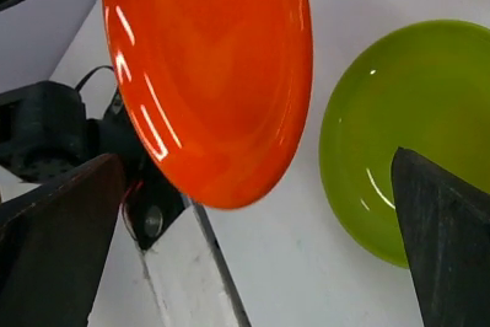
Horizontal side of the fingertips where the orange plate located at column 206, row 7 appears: left
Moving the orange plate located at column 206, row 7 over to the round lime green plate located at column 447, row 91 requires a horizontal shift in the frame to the right.
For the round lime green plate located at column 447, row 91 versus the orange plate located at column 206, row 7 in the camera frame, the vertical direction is down.
